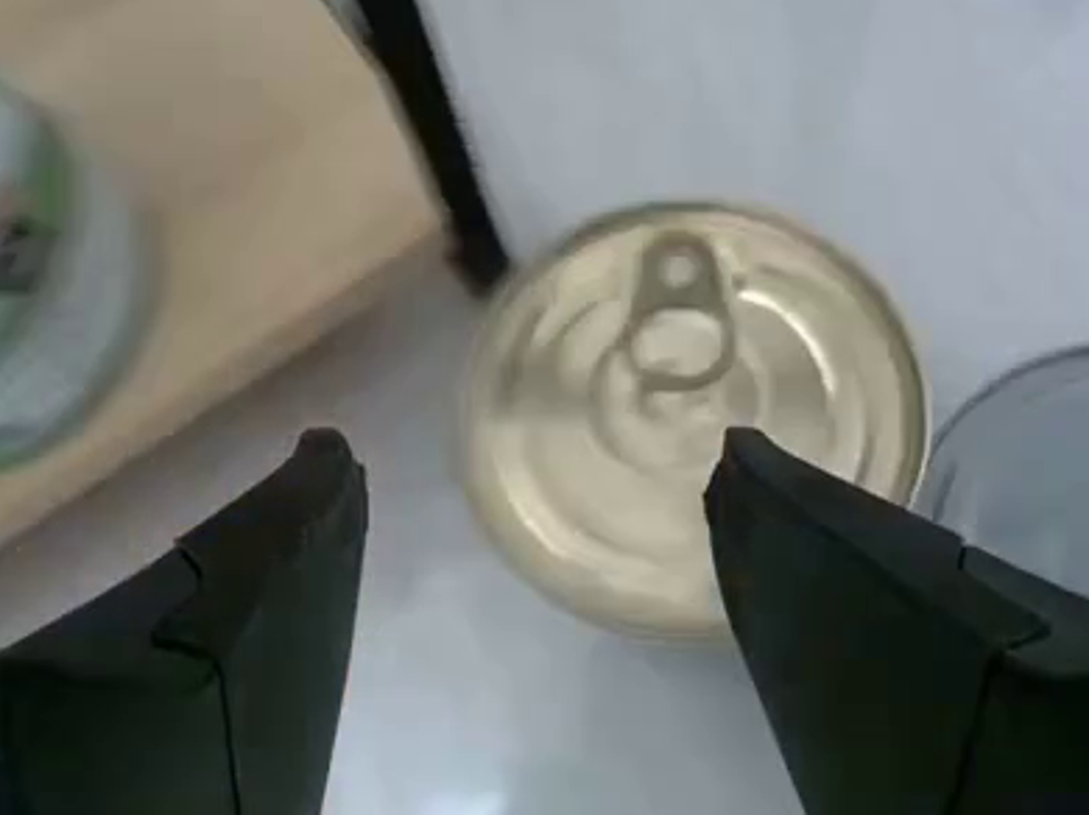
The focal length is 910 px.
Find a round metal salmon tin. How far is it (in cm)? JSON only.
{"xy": [693, 325], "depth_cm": 16.2}
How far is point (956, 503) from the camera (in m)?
0.152
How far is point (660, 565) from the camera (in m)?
0.149
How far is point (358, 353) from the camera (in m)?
0.235
